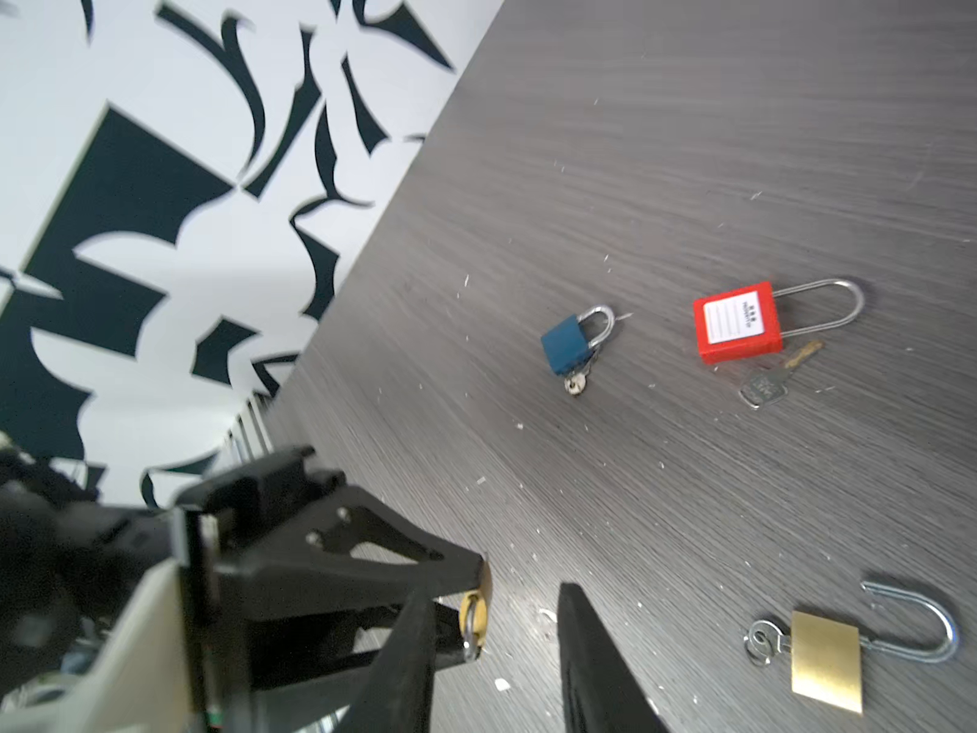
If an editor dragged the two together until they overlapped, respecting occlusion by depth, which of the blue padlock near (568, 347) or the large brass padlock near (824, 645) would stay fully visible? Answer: The large brass padlock
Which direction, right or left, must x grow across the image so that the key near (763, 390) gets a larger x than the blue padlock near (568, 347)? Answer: Right
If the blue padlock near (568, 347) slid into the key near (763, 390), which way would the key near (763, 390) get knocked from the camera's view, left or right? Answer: Right
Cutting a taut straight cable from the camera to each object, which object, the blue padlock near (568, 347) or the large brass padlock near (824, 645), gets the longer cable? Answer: The blue padlock
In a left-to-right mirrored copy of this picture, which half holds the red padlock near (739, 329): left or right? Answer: Left
